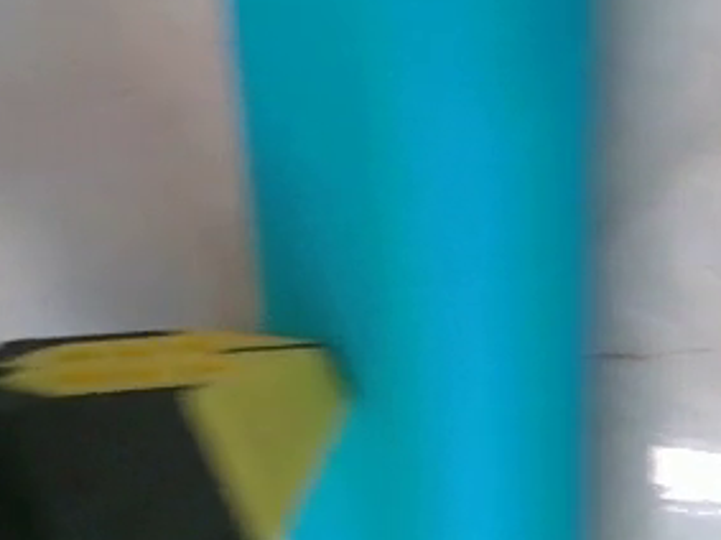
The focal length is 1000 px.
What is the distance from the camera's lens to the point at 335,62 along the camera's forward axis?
0.590ft

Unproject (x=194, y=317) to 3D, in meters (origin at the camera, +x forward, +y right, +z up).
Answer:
(0.239, -0.040, -0.011)

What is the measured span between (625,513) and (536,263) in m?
0.050

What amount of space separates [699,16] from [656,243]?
1.41 inches

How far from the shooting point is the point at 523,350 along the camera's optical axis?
0.569 ft

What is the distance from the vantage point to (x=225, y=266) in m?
0.226

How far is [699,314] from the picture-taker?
0.515ft

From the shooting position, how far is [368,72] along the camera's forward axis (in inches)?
6.76

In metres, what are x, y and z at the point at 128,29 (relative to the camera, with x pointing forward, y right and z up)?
(0.218, -0.051, 0.053)

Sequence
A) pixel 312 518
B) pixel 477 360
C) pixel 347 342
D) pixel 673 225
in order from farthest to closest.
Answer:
pixel 312 518
pixel 347 342
pixel 477 360
pixel 673 225

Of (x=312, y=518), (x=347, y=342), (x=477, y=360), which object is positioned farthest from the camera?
(x=312, y=518)

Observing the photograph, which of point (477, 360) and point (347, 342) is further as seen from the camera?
point (347, 342)

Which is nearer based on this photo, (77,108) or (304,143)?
(304,143)

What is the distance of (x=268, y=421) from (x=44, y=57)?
0.113 m

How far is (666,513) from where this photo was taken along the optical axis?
0.174 meters

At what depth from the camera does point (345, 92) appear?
0.592 ft

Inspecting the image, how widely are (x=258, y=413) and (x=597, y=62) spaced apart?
0.087 m

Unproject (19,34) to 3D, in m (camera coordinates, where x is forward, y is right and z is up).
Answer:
(0.245, -0.085, 0.058)

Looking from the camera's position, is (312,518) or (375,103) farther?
(312,518)

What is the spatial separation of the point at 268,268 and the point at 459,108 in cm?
7.2

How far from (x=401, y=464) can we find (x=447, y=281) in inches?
1.83

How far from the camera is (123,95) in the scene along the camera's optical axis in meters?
0.227

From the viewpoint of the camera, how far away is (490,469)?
18.5 centimetres
